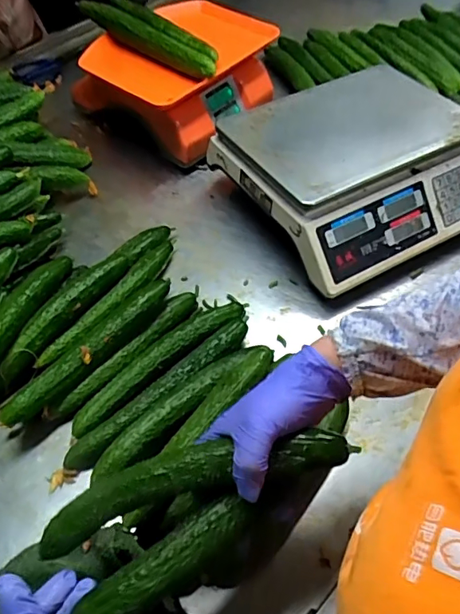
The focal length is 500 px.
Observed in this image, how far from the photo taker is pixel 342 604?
248 millimetres

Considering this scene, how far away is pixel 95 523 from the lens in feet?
1.193

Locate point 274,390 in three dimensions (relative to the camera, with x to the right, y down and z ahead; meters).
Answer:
(0.033, 0.063, 0.375)

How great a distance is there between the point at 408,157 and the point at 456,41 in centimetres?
49.7

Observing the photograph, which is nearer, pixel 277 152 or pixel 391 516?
pixel 391 516

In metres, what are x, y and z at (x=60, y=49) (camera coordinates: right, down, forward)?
(-0.351, -0.527, 1.046)

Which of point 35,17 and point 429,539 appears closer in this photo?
point 429,539

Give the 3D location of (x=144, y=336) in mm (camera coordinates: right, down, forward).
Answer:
(-105, 37, 603)

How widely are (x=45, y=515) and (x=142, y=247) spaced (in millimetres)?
364

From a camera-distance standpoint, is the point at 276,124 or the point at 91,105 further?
the point at 91,105

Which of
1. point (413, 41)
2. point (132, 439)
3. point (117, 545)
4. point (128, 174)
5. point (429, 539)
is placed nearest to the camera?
point (429, 539)

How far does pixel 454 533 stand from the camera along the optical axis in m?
0.211

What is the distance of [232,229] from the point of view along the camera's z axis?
766 millimetres

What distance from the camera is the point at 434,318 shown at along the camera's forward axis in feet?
1.266

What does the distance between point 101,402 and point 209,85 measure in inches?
20.75

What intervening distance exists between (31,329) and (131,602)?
338mm

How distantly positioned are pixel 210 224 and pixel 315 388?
0.445m

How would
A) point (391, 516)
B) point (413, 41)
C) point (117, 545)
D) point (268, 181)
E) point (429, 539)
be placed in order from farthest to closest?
point (413, 41), point (268, 181), point (117, 545), point (391, 516), point (429, 539)

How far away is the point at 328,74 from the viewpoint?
38.89 inches

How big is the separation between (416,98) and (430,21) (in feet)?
1.275

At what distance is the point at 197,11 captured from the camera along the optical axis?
921 millimetres

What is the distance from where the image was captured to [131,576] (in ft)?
1.109

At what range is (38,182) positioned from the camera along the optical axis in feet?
2.342
